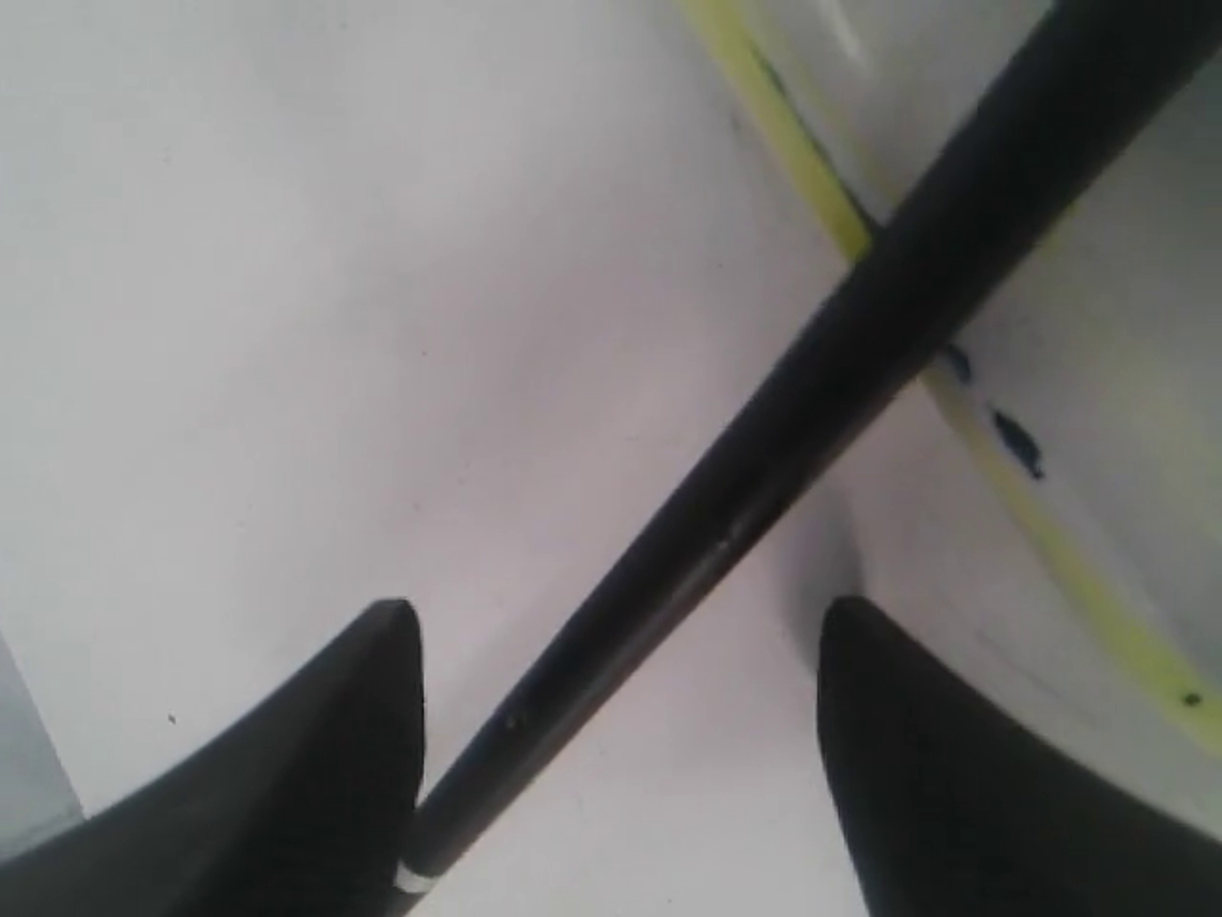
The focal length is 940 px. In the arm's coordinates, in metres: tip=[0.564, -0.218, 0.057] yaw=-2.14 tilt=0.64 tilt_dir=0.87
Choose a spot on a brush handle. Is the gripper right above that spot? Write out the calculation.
Brush handle: at (821, 383)
Going straight down, the gripper lands at: (621, 666)
Offset right in the image ≈ 0.026 m
Offset up in the image ≈ 0.041 m
Image right, in the arm's axes = (cos(yaw), sin(yaw)) = (cos(-2.14), sin(-2.14)) = (-0.539, -0.842)
Image up, in the arm's axes = (-sin(yaw), cos(yaw)) = (0.842, -0.539)
Move = offset right · image right + offset up · image up = 0.026 · (-0.539, -0.842) + 0.041 · (0.842, -0.539) = (0.021, -0.044) m
New position = tip + move = (0.564, -0.218) + (0.021, -0.044) = (0.585, -0.262) m
Distance to move = √(0.021² + (-0.044)²) = 0.049 m
Lined up (within 0.02 m)? 0.049 ≥ 0.02, so no
